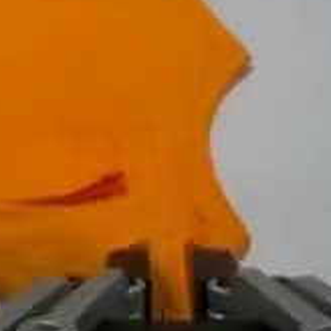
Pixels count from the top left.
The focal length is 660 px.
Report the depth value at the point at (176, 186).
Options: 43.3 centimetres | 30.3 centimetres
30.3 centimetres

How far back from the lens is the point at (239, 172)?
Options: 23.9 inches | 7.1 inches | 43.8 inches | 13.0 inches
13.0 inches

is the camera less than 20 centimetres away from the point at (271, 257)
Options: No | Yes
No

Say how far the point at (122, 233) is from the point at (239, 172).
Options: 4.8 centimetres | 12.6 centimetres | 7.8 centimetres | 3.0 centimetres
7.8 centimetres

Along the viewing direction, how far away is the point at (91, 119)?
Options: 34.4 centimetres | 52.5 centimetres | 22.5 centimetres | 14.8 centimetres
34.4 centimetres

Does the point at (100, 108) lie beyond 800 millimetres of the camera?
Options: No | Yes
No

